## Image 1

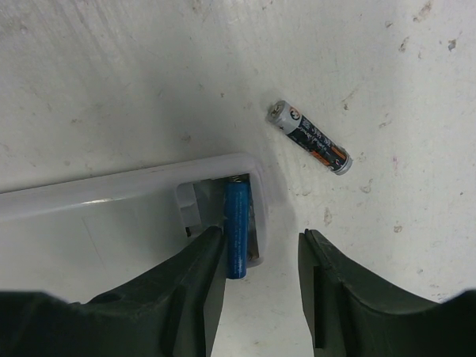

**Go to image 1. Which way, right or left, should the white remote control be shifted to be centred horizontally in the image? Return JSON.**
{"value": "right"}

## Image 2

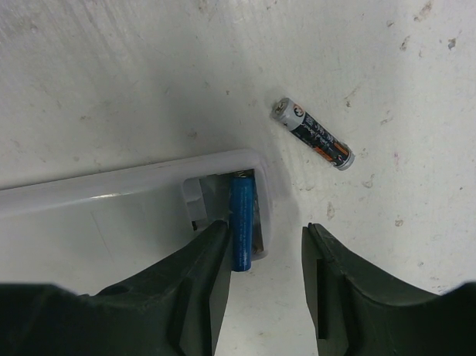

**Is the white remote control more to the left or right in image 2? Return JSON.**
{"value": "left"}

